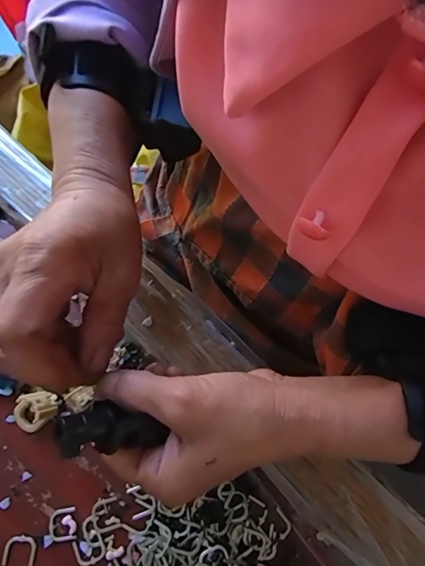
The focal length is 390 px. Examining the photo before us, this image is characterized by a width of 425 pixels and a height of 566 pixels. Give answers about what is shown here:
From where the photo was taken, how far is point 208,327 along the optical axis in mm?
269

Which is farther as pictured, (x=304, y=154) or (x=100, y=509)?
(x=100, y=509)

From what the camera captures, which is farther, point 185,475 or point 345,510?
point 345,510

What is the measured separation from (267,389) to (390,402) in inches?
2.36

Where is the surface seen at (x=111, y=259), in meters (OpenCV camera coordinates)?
(-0.048, -0.010, 0.199)

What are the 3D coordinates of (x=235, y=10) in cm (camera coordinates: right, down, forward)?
(0.9, -8.7, 13.6)

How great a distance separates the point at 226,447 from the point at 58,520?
15.0 centimetres

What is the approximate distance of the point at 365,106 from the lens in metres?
0.131

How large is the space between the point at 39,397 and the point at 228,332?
0.427 feet

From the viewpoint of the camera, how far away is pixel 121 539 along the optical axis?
23.4cm

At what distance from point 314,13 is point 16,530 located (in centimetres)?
30.5

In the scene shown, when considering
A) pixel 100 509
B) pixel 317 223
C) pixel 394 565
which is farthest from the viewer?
pixel 100 509

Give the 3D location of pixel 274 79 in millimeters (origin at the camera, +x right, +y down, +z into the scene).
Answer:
(21, -65, 133)

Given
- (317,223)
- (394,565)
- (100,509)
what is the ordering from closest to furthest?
(317,223)
(394,565)
(100,509)

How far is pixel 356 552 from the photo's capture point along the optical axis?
0.207m

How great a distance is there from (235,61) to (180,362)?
0.177m

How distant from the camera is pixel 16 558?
9.30 inches

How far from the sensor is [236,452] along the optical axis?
0.540 feet

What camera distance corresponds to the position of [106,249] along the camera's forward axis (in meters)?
0.197

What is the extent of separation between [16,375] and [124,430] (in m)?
0.139

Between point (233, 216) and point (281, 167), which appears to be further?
point (233, 216)

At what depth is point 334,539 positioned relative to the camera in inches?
8.38

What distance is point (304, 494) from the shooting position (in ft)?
0.730
